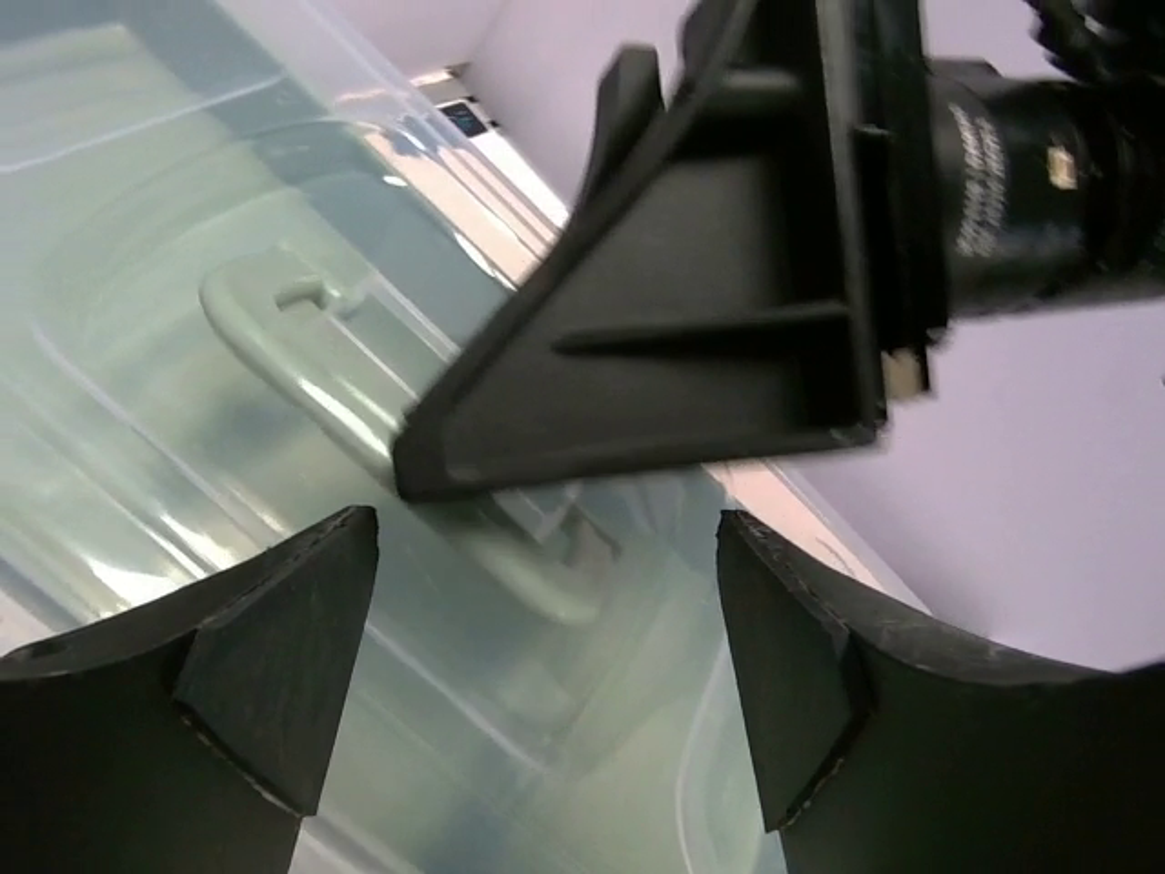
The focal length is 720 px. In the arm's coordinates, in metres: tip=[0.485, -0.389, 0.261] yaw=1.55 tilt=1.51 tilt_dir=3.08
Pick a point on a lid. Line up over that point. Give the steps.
Lid: at (548, 676)
Where the gripper would land: (543, 524)
Error right in the picture ~ 0.071 m
Error up in the picture ~ 0.008 m (measured parallel to the ground, though from here the point appears below the landing spot)
Picture right, in the arm's axes = (cos(yaw), sin(yaw)) = (cos(1.55), sin(1.55)) = (0.021, 1.000)
Picture up, in the arm's axes = (-sin(yaw), cos(yaw)) = (-1.000, 0.021)
Move = error right * picture right + error up * picture up = 0.071 * (0.021, 1.000) + 0.008 * (-1.000, 0.021) = (-0.007, 0.071) m
New position = tip + move = (0.485, -0.389) + (-0.007, 0.071) = (0.478, -0.318) m
Distance to move = sqrt((-0.007)**2 + 0.071**2) = 0.071 m
Lined up already (within 0.02 m)? 0.071 >= 0.02, so no
